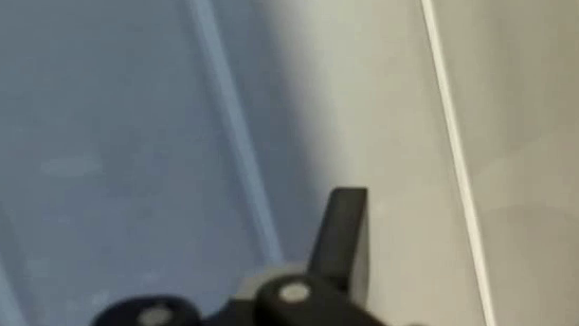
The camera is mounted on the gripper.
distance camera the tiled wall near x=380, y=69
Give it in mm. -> 359
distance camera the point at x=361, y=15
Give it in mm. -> 350
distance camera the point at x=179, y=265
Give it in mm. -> 342
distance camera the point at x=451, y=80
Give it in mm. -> 374
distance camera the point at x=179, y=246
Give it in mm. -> 340
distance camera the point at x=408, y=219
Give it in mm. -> 381
